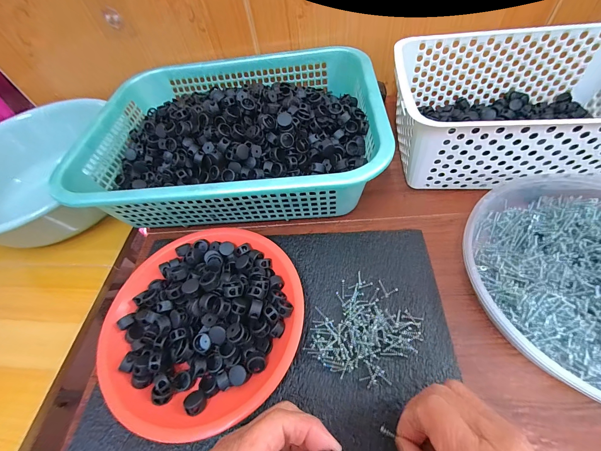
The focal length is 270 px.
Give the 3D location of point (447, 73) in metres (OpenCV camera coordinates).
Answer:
(0.222, -0.229, 0.412)

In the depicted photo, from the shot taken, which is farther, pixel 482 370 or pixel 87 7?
pixel 87 7

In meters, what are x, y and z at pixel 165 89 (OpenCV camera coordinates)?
(-0.232, -0.234, 0.469)

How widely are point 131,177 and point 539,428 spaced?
20.05 inches

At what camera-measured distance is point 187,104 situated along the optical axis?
368 mm

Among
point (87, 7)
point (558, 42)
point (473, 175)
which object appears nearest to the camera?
point (473, 175)

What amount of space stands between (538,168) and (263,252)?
32.3 cm

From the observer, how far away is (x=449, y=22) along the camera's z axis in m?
0.423

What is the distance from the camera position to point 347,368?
0.246 m

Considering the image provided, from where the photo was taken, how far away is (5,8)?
1.364 feet

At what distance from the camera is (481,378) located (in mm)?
244

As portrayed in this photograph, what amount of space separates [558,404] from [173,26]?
0.650 meters

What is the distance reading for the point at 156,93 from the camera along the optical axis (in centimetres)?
46.1

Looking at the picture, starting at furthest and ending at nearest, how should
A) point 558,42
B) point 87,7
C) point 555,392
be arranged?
point 87,7 → point 558,42 → point 555,392

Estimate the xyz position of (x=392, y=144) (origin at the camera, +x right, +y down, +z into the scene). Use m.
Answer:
(0.094, -0.083, 0.279)

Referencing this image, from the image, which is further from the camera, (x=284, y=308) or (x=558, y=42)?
(x=558, y=42)

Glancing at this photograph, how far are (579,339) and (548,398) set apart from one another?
5.8 cm

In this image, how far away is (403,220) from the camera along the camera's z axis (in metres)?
0.348

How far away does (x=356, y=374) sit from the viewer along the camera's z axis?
0.245m

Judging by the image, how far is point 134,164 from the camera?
0.393 meters

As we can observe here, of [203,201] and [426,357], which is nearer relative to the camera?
[426,357]

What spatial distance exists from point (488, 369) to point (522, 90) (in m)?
0.409

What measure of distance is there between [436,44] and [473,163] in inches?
7.81
